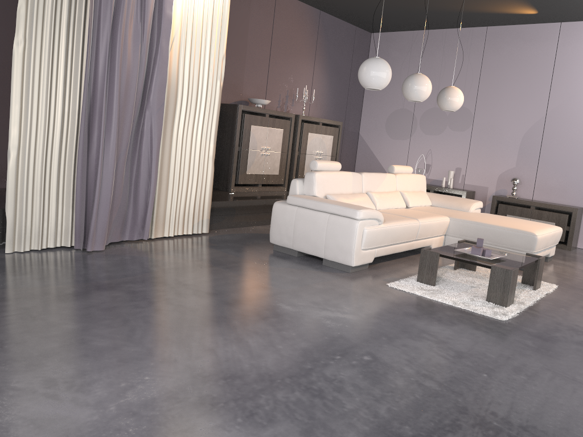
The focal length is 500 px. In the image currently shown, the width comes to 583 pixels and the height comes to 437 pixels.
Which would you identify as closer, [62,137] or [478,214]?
[62,137]

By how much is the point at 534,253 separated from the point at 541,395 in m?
2.99

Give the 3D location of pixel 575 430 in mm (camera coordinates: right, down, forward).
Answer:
(1137, 948, 2017)

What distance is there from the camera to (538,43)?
7050 mm

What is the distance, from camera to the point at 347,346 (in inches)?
102

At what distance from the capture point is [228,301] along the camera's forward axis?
310cm

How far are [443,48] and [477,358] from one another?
6.33m

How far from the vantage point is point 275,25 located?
6.95 metres

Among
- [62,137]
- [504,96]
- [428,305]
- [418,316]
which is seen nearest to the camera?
[418,316]

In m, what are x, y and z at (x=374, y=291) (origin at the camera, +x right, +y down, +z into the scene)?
(0.61, 0.71, 3.67)

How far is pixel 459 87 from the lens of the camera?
777cm

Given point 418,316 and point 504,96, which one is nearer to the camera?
point 418,316

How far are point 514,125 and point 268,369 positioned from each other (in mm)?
6265

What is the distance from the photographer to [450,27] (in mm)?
7790

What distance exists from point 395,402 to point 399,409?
61mm

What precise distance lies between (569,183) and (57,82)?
20.8 feet

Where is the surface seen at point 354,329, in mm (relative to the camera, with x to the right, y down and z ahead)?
(356, 771, 2853)

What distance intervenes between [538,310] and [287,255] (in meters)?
2.02

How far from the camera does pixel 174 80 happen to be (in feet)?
14.6

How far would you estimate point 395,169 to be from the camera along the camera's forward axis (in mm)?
5945

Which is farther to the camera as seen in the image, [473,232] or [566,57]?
[566,57]

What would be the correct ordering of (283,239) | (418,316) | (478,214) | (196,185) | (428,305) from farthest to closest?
(478,214) > (196,185) > (283,239) > (428,305) > (418,316)

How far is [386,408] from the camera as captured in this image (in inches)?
79.8
